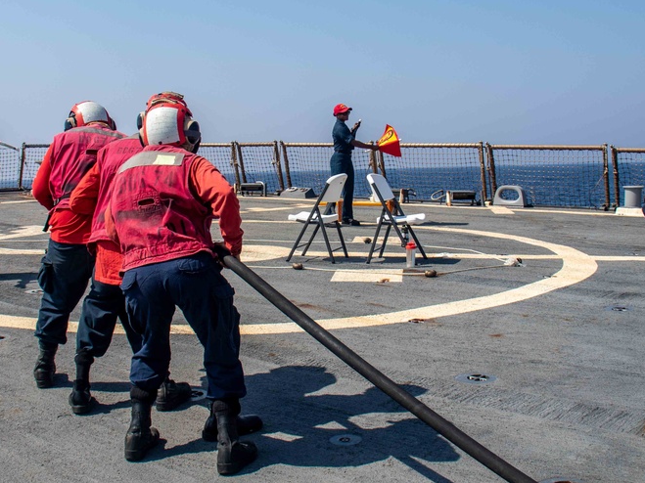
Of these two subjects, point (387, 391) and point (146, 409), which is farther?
point (146, 409)

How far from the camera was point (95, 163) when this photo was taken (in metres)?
4.82

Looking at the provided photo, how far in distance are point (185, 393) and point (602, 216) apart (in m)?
11.5

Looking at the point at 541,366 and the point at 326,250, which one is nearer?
the point at 541,366

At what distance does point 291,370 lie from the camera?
537 cm

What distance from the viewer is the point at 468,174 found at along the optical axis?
19.3 metres

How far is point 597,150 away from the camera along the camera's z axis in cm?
1701

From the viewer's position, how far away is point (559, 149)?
1763 centimetres

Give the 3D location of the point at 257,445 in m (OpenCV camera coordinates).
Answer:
(-0.34, 1.07, 4.10)

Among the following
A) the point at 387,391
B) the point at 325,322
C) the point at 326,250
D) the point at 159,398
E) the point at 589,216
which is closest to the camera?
the point at 387,391

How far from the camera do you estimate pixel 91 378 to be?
5.32m

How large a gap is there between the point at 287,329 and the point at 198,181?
290cm

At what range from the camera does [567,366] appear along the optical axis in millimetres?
5197

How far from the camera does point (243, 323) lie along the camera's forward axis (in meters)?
6.74

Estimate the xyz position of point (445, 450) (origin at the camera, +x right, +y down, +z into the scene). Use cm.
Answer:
(62, 106, 392)

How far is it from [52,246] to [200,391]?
53.4 inches

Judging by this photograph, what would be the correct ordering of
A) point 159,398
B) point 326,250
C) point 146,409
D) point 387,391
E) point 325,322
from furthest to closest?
1. point 326,250
2. point 325,322
3. point 159,398
4. point 146,409
5. point 387,391

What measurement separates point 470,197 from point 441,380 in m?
13.3

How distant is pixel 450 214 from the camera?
50.4 ft

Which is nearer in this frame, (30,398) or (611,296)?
(30,398)

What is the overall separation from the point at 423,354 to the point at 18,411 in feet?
8.77

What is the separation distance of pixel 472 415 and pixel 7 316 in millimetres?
4564

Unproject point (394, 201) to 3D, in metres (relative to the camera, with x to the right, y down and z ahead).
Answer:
(0.96, -0.52, 10.26)
